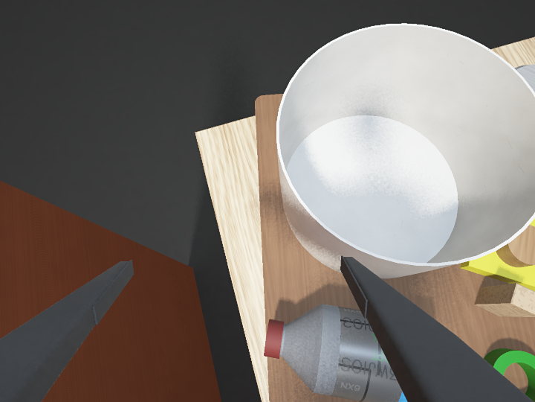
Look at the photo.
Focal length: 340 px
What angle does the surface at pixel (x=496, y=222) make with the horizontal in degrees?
89 degrees
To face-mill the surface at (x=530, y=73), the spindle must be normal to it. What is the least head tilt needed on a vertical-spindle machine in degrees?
0 degrees
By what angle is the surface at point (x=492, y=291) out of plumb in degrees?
0 degrees
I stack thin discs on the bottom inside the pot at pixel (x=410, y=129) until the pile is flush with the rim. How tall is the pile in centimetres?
12.6 centimeters
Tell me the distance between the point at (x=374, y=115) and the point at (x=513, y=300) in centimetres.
22.3 centimeters
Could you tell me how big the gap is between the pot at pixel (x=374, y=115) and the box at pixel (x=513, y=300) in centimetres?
4.6 centimeters
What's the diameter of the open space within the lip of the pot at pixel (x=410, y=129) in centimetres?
18.7 centimeters
